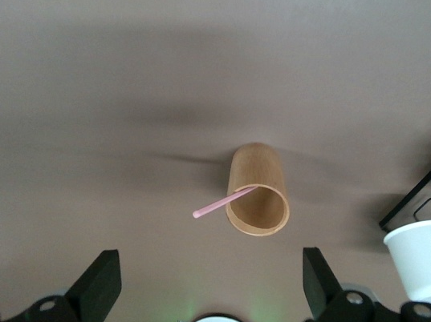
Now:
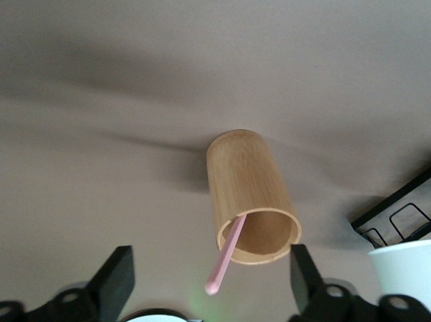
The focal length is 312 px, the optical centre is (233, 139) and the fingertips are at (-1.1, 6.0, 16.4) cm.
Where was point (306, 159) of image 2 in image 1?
[314, 163]
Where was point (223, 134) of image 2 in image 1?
[241, 147]
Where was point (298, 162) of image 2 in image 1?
[307, 165]
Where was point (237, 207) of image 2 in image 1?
[236, 187]
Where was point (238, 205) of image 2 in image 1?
[236, 185]
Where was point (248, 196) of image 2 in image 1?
[244, 179]
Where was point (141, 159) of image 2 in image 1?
[183, 172]
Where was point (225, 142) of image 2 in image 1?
[240, 151]
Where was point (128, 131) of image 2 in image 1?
[173, 152]
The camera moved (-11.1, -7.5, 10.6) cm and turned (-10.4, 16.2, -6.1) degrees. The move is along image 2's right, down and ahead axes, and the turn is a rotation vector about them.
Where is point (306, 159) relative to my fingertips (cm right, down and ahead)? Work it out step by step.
Same point in image 1: (314, 163)
Lens distortion: small
Without the rotation = (314, 163) rotated by (10.4, -16.2, 6.1) degrees = (224, 110)
Disparity in x = 224 - 306 = -82 px
Pixels from centre = 224 - 233 = -9 px
Depth = (focal length · move right - pixels from centre · move ahead) / disparity = (312 · (-11.1) - (-9) · 10.6) / (-82) = (-3463.2 - (-95.4)) / (-82) = -3367.8 / (-82) = 41.1 cm
Right of the camera = (x - centre x) · depth / focal length = (306 - 233) · 41.1 / 312 = 9.6 cm
Down from the camera = (y - centre y) · depth / focal length = (159 - 139) · 41.1 / 312 = 2.6 cm
From the fingertips = (right, down, depth) - fingertips = (9.6, 2.6, 41.1) - (-1.1, 6.0, 16.4) = (10.7, -3.4, 24.7) cm
Between the fingers? no
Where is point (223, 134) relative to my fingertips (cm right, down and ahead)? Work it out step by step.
Same point in image 1: (241, 147)
Lens distortion: small
Without the rotation = (241, 147) rotated by (10.4, -16.2, 6.1) degrees = (153, 85)
Disparity in x = 153 - 223 = -70 px
Pixels from centre = 153 - 233 = -80 px
Depth = (focal length · move right - pixels from centre · move ahead) / disparity = (312 · (-11.1) - (-80) · 10.6) / (-70) = (-3463.2 - (-848)) / (-70) = -2615.2 / (-70) = 37.4 cm
Right of the camera = (x - centre x) · depth / focal length = (223 - 233) · 37.4 / 312 = -1.2 cm
Down from the camera = (y - centre y) · depth / focal length = (134 - 139) · 37.4 / 312 = -0.6 cm
From the fingertips = (right, down, depth) - fingertips = (-1.2, -0.6, 37.4) - (-1.1, 6.0, 16.4) = (-0.1, -6.6, 21.0) cm
Between the fingers? no
